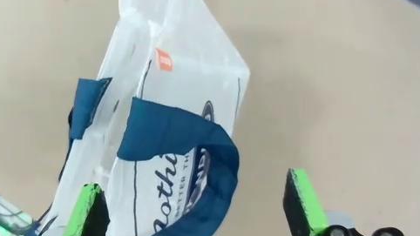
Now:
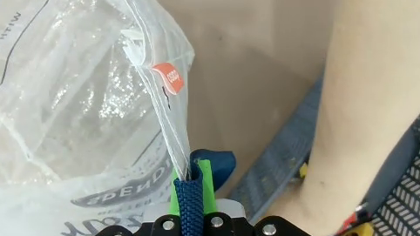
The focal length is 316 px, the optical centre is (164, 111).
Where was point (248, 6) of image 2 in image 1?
[274, 54]
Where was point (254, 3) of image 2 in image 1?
[278, 50]
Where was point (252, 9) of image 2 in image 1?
[278, 56]
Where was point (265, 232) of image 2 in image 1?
on the gripper
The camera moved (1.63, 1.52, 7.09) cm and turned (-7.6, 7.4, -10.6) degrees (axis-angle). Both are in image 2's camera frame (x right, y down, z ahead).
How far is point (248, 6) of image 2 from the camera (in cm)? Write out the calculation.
In image 1: (274, 54)
Lens distortion: too large to triangulate
Depth ~ 36.5 cm
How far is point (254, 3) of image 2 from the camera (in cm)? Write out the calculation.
In image 1: (278, 50)
Lens distortion: too large to triangulate
Depth ~ 36.4 cm
